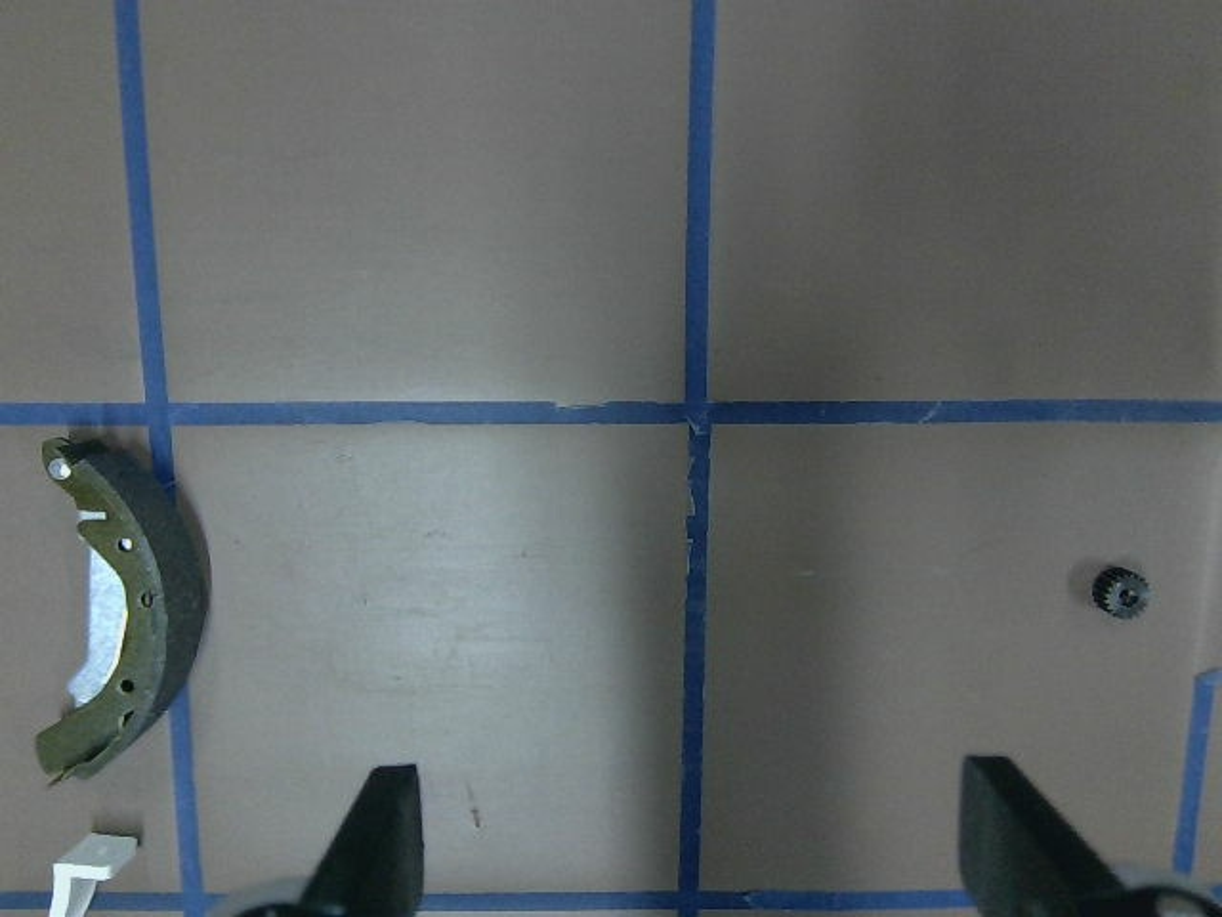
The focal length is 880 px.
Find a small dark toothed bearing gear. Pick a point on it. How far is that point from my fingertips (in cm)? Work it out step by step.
Where the fingertips would meet: at (684, 778), depth ≈ 16.0 cm
Small dark toothed bearing gear: at (1121, 591), depth ≈ 40.0 cm
Ahead = object depth - fingertip depth = 40.0 - 16.0 = 24.0 cm
Right of the fingertips ≈ 21.6 cm
Down from the fingertips ≈ 0.3 cm
Straight-line distance = sqrt(ahead^2 + right^2 + down^2) = sqrt(24.0^2 + 21.6^2 + 0.3^2) = 32.3 cm
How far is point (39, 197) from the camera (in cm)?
37.4
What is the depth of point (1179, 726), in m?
0.42
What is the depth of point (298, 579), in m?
0.40
